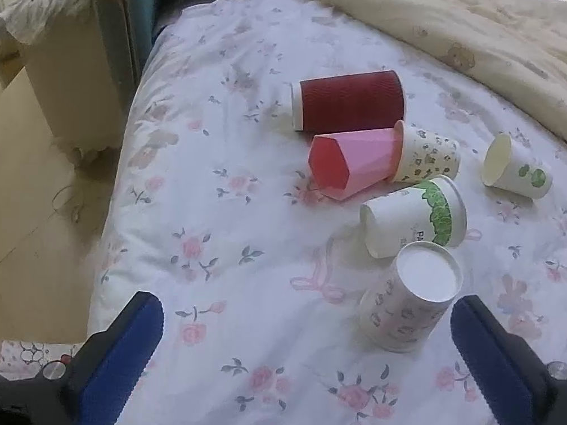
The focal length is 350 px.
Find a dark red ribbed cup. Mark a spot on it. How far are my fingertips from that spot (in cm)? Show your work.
Where the fingertips would meet: at (305, 288), depth ≈ 13.1 cm
Dark red ribbed cup: at (352, 102), depth ≈ 38.1 cm
Ahead = object depth - fingertip depth = 38.1 - 13.1 = 25.0 cm
Right of the fingertips ≈ 5.3 cm
Down from the fingertips ≈ -14.3 cm
Distance = √(ahead² + right² + down²) = √(25.0² + 5.3² + (-14.3)²) = 29.3 cm
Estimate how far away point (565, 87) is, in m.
0.505
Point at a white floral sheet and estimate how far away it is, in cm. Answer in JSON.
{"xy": [261, 417], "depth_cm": 20.6}
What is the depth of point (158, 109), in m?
0.404
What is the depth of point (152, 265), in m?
0.268
